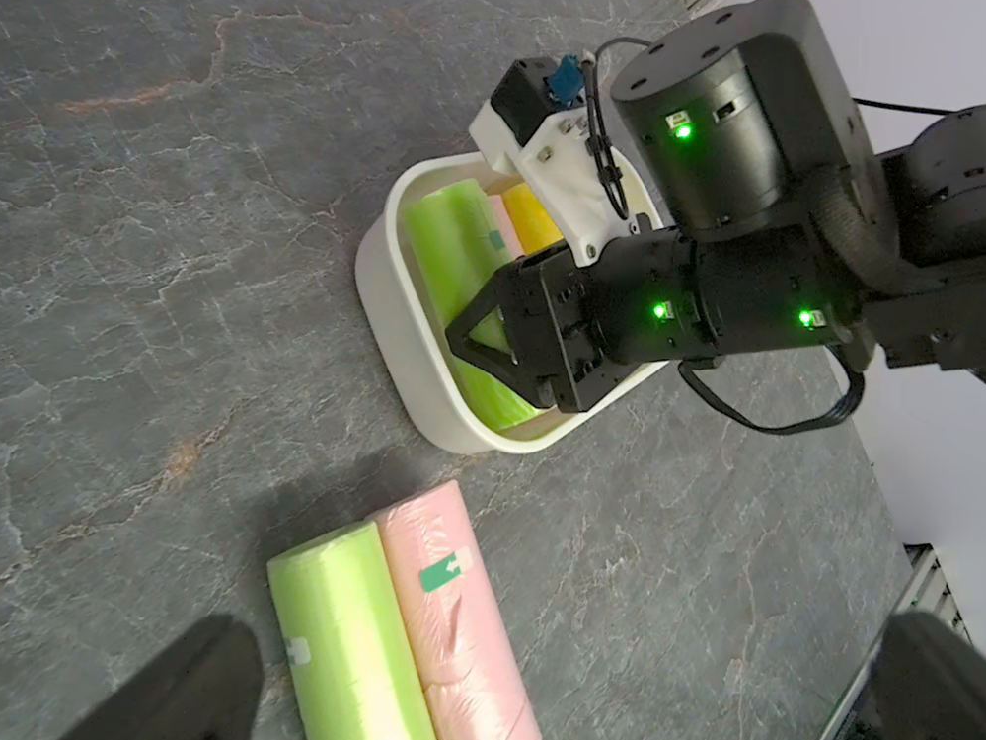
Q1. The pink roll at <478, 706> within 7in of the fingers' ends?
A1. no

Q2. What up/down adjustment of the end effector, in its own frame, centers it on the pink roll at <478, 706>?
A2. 8.8in down

